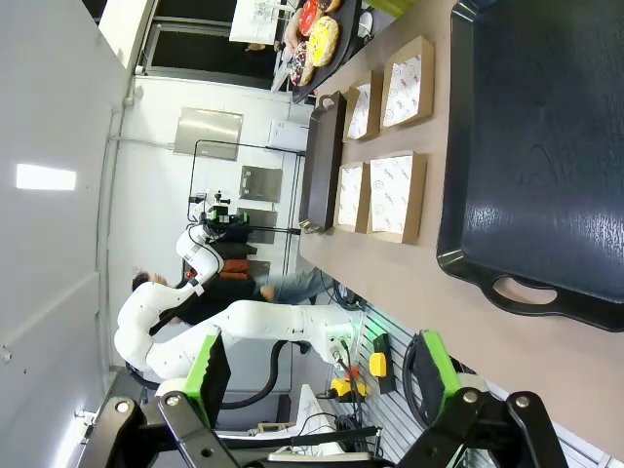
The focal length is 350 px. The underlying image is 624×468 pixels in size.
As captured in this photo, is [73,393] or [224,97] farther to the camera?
[224,97]

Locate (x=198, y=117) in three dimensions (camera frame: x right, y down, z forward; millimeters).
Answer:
(-1423, -1564, 4069)

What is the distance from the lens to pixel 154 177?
3.983m

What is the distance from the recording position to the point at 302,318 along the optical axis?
41.05 inches

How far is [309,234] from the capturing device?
1.112 m

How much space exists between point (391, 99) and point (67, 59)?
284.7 centimetres

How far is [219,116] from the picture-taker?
415.1cm

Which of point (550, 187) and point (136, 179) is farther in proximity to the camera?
point (136, 179)

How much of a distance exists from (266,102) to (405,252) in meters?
4.232

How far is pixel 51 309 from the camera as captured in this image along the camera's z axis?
7.887 ft

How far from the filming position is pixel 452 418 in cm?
10.1

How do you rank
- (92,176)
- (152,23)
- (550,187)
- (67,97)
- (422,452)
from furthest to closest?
1. (152,23)
2. (92,176)
3. (67,97)
4. (550,187)
5. (422,452)

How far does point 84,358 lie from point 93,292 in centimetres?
76.2

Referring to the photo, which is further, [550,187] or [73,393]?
[73,393]

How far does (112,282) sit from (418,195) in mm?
4340

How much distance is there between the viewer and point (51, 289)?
242.0 centimetres

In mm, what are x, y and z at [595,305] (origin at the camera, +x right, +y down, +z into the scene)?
(239, 53, 228)

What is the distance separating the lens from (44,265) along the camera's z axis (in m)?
2.291

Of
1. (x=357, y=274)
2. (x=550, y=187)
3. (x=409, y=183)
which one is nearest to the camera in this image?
(x=550, y=187)

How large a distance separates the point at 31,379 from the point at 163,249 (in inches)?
93.14

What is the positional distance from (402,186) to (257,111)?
13.612 feet

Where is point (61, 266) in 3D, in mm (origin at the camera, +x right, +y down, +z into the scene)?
(-2264, 214, 2630)

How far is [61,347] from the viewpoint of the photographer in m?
2.586
